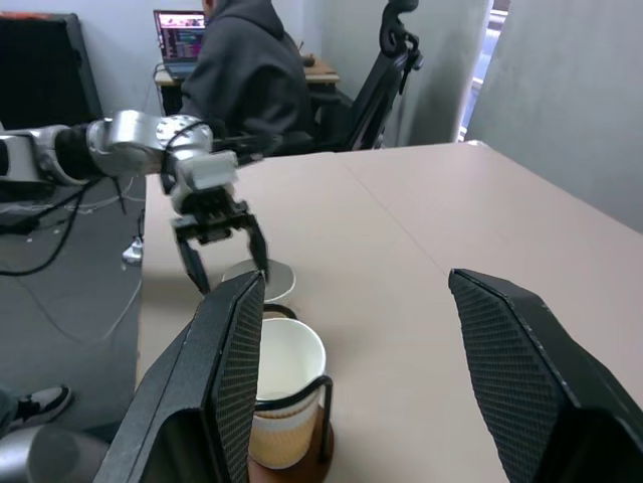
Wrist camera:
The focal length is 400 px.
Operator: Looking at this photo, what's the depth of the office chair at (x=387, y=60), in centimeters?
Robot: Around 123 centimeters
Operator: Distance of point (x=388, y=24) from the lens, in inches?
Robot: Around 47 inches
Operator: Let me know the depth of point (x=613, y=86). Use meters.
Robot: Around 0.86 meters
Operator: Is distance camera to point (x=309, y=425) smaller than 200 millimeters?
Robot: No
